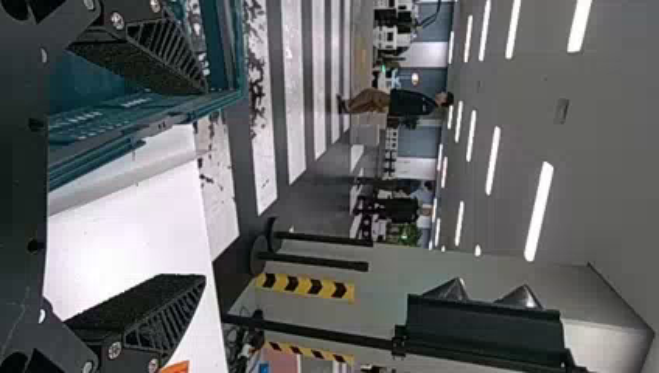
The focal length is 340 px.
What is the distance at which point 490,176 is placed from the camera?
604.4 centimetres

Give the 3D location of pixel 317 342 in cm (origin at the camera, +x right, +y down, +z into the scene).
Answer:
(-9.7, 128.5, 273.2)

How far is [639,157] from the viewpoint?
7.629 feet

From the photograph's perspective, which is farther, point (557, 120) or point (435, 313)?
point (557, 120)

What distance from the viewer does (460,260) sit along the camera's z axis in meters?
2.94

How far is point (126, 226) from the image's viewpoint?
1.480 ft

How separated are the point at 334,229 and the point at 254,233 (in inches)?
126.87

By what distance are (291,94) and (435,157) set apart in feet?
35.83

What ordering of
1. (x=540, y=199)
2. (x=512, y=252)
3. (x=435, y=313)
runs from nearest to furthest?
(x=435, y=313) → (x=540, y=199) → (x=512, y=252)

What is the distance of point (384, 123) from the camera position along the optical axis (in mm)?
8107

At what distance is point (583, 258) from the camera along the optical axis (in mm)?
2910

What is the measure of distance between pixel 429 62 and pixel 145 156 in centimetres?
1344.2

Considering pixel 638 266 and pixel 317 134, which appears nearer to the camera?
pixel 638 266

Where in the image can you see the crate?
[115,122]

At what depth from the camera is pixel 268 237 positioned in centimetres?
288.1

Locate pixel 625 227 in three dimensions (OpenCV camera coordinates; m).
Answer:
(2.137, 0.310, 2.412)

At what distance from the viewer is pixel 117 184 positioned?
0.41 metres

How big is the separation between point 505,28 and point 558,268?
4.68m
